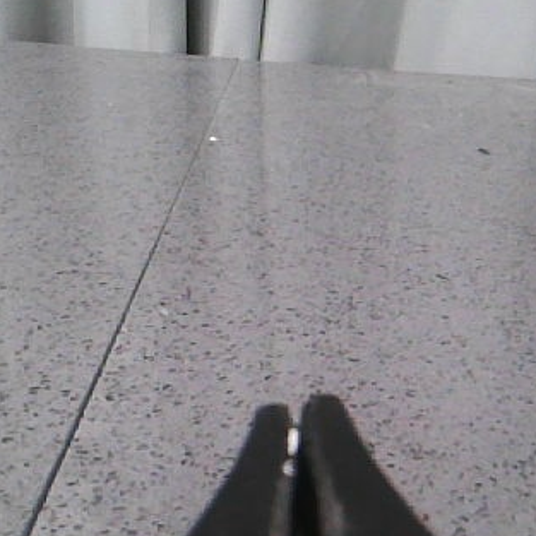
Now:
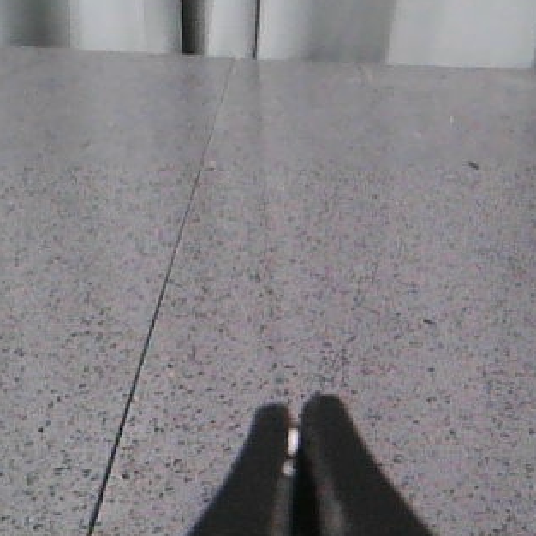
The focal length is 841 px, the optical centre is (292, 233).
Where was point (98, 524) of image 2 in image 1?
[76, 440]
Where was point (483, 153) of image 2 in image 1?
[494, 142]
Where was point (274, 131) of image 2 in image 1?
[278, 117]
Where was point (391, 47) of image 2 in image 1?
[397, 54]
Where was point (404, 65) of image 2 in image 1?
[411, 72]
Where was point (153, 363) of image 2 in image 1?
[144, 301]
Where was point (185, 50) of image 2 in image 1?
[189, 51]
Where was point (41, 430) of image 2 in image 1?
[18, 353]
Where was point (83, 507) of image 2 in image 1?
[59, 424]
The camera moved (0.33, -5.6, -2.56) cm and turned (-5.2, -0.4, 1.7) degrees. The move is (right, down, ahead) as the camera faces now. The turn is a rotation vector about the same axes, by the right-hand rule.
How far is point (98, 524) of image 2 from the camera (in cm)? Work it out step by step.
Match in image 1: (76, 440)
Lens distortion: small
Without the rotation = (76, 440) rotated by (5.2, 0.4, -1.7) degrees = (91, 366)
Shift in y = 366 - 524 = -158 px
Pixels from centre = 366 - 233 = 133 px
Depth = (focal length * move down - pixels from centre * move ahead) / shift = (841 * (-5.6) - 133 * (-2.56)) / (-158) = (-4709.6 - (-340.48)) / (-158) = -4369.12 / (-158) = 27.7 cm
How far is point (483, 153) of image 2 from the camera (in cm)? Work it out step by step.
Match in image 1: (494, 142)
Lens distortion: small
Without the rotation = (494, 142) rotated by (5.2, 0.4, -1.7) degrees = (499, 57)
Shift in y = 57 - 153 = -96 px
Pixels from centre = 57 - 233 = -176 px
Depth = (focal length * move down - pixels from centre * move ahead) / shift = (841 * (-5.6) - (-176) * (-2.56)) / (-96) = (-4709.6 - 450.56) / (-96) = -5160.16 / (-96) = 53.8 cm
